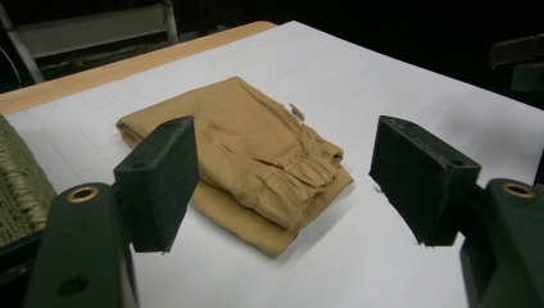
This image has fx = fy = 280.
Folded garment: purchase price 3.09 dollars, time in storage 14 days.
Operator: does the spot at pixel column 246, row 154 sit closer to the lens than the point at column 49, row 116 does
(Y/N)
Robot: Y
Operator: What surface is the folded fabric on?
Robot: A white-covered table
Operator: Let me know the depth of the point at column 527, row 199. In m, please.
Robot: 0.066m
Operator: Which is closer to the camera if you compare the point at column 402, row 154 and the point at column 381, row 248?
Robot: the point at column 402, row 154
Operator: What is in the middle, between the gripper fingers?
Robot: A folded tan garment
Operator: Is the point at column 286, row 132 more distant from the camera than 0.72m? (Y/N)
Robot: N
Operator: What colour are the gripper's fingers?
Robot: Black
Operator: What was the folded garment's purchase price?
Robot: 3.09 dollars
